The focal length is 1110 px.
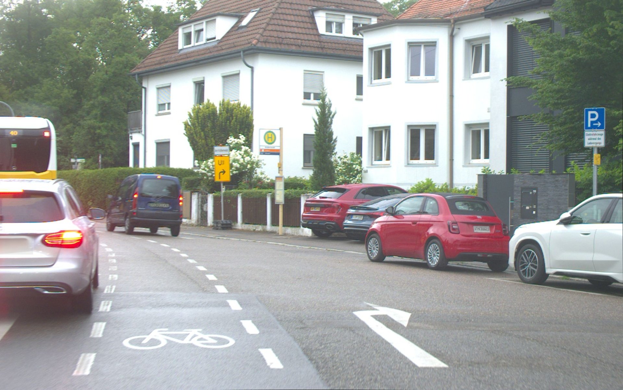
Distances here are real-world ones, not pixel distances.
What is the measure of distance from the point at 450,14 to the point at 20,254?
31596mm

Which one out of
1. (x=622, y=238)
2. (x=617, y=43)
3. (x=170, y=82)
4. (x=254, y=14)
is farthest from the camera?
(x=170, y=82)

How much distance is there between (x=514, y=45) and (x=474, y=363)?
101ft

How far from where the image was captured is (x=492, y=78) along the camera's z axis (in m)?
39.4

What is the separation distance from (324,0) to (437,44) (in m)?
8.23

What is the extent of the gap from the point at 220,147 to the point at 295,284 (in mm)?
27843

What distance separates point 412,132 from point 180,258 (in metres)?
22.8

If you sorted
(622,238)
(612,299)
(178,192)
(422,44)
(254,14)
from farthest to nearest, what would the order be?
(254,14), (422,44), (178,192), (622,238), (612,299)

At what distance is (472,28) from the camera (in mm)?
40374

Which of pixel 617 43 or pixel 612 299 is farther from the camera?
pixel 617 43

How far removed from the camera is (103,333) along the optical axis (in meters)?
10.1

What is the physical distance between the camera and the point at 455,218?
21506 mm

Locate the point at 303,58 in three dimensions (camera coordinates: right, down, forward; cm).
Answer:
(-27, -594, 5043)

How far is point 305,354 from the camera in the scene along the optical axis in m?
8.90

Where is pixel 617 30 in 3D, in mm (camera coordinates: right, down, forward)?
(6802, -3522, 24512)

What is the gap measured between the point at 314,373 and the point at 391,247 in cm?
1535

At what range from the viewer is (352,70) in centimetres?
5189

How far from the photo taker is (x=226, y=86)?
52.8 meters

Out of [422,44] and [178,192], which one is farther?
[422,44]

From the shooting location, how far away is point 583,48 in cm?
2378

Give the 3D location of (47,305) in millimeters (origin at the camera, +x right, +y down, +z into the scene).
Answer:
(-2604, 1126, 11045)

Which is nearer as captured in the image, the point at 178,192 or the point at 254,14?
the point at 178,192

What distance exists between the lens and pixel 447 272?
18749 millimetres
